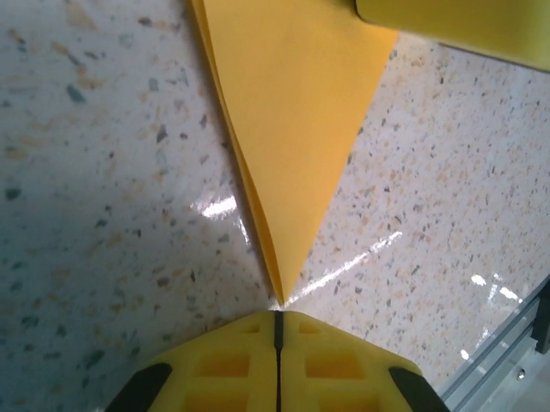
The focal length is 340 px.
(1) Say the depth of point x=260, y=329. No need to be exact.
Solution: approximately 8 cm
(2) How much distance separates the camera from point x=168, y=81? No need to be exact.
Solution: approximately 6 cm
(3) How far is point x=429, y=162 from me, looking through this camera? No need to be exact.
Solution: approximately 12 cm
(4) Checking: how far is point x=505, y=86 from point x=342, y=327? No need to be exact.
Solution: approximately 12 cm
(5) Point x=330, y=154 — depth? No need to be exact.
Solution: approximately 9 cm
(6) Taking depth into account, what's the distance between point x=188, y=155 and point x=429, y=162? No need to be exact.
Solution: approximately 9 cm
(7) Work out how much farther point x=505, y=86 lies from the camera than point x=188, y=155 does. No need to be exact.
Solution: approximately 7 cm
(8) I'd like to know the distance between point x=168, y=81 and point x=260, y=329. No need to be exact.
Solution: approximately 6 cm
